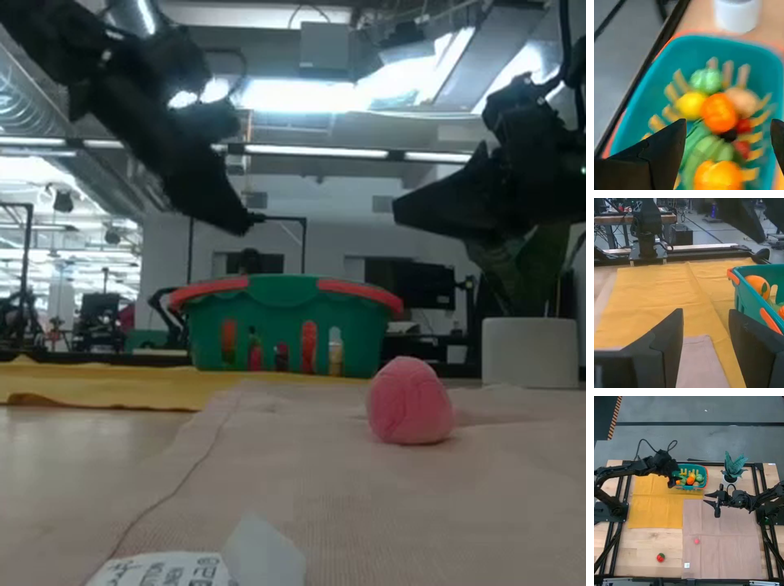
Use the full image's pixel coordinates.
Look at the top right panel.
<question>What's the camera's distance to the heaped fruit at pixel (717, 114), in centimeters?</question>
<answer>20.9</answer>
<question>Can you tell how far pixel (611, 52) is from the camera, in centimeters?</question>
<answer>165.2</answer>
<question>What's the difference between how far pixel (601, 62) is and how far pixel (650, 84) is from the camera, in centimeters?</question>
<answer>140.3</answer>
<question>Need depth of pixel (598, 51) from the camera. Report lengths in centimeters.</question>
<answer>168.4</answer>
